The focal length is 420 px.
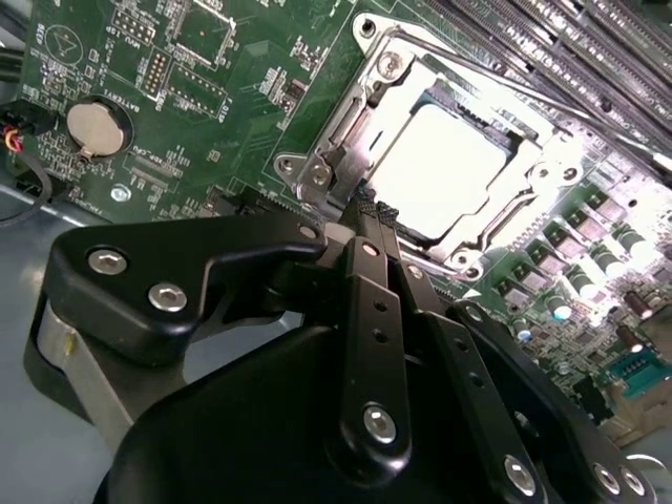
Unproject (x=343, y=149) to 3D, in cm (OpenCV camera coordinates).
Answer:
(0.3, -3.6, 15.0)

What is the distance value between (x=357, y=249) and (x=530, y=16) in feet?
0.30

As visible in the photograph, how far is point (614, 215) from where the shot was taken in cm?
16.2

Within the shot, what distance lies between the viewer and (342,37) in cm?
13.6

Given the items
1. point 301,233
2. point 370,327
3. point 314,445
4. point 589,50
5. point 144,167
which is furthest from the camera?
point 144,167

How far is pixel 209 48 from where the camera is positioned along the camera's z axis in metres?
0.14

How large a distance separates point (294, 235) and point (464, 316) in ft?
0.17

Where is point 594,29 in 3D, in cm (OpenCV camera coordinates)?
(8.3, -7.0, 13.1)

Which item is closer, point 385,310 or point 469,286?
point 385,310

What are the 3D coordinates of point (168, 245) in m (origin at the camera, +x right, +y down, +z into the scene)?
(-0.033, -0.001, 0.083)

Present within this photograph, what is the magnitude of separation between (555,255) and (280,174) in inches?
4.70

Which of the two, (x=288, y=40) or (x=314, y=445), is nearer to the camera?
(x=314, y=445)

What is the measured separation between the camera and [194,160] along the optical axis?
6.35 inches

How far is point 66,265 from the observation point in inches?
2.67

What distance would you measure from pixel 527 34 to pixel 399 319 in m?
0.10

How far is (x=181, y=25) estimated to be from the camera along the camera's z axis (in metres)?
0.14

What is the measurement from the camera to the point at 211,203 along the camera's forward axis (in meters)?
0.17

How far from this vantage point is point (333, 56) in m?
0.14

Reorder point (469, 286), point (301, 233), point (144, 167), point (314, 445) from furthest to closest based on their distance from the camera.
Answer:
point (469, 286)
point (144, 167)
point (301, 233)
point (314, 445)

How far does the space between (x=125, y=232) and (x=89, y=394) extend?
0.03m

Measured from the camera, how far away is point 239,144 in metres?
0.16

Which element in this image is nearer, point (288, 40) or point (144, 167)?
point (288, 40)

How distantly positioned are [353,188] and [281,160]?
0.097ft
